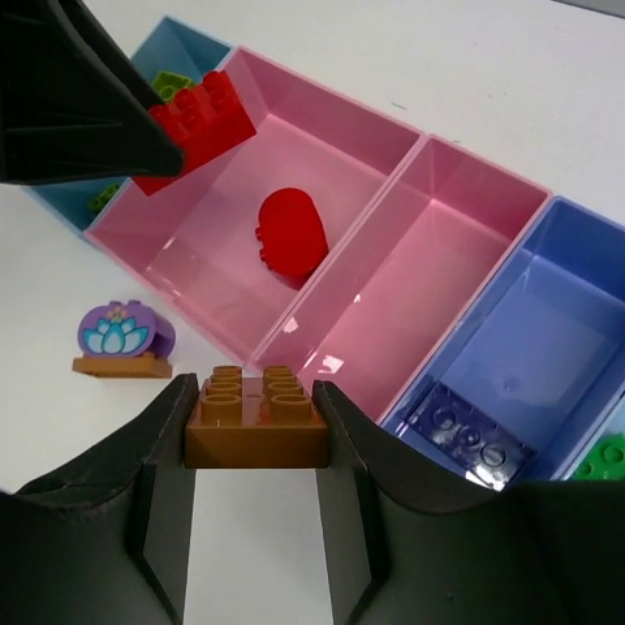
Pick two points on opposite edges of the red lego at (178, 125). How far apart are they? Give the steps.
Actual span: about 3.2 cm
Edge pixels: (166, 104), (202, 164)
Apparent span = sqrt((202 - 166)^2 + (164 - 104)^2) = 70 px
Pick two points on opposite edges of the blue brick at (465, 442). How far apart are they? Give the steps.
Actual span: about 3.2 cm
Edge pixels: (452, 460), (486, 415)
Apparent span = sqrt((486 - 452)^2 + (460 - 415)^2) = 56 px
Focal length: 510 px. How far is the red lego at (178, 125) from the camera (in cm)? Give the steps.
Distance from the camera = focal length * actual span / apparent span = 510 * 3.2 / 70 = 23.3 cm
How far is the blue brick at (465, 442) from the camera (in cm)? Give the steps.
Distance from the camera = focal length * actual span / apparent span = 510 * 3.2 / 56 = 29.1 cm
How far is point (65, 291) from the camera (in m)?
0.420
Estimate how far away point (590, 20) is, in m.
0.349
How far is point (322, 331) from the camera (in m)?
0.330
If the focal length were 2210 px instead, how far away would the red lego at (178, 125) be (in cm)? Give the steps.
Distance from the camera = focal length * actual span / apparent span = 2210 * 3.2 / 70 = 101.0 cm
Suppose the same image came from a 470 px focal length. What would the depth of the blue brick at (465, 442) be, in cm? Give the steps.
Distance from the camera = focal length * actual span / apparent span = 470 * 3.2 / 56 = 26.9 cm
